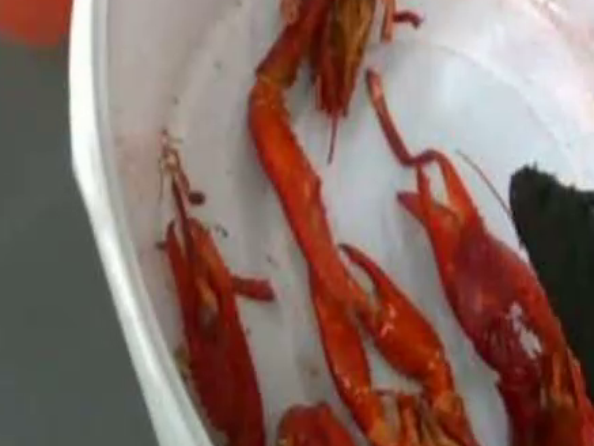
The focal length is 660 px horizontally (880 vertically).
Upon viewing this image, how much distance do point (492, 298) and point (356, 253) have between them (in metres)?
0.039

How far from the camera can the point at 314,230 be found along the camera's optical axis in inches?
7.97

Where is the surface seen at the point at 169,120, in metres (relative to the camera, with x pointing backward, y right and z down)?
(-0.211, -0.042, -0.025)

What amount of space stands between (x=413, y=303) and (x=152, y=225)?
8.4 cm

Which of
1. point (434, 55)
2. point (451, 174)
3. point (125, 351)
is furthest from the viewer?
point (434, 55)

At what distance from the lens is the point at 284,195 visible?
0.205 metres

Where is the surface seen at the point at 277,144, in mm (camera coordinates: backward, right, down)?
(-208, -6, -18)

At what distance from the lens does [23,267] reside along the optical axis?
0.635ft

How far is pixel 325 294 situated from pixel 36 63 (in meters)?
0.113

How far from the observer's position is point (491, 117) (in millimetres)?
252

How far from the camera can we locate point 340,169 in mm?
224

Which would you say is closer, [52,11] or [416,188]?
[52,11]

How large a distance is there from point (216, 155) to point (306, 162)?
0.099ft

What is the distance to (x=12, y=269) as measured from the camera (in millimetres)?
192

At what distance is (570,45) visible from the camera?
261 millimetres

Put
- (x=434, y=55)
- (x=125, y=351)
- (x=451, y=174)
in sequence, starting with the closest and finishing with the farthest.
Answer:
1. (x=125, y=351)
2. (x=451, y=174)
3. (x=434, y=55)

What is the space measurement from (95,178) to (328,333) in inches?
4.06

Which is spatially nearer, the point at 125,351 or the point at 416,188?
the point at 125,351

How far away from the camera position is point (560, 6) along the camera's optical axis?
26.2 centimetres

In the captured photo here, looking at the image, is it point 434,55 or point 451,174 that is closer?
point 451,174

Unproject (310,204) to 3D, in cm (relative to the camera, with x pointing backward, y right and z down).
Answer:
(-20.4, 0.3, -0.4)

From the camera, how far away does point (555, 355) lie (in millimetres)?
200

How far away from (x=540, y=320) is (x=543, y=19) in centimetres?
10.0
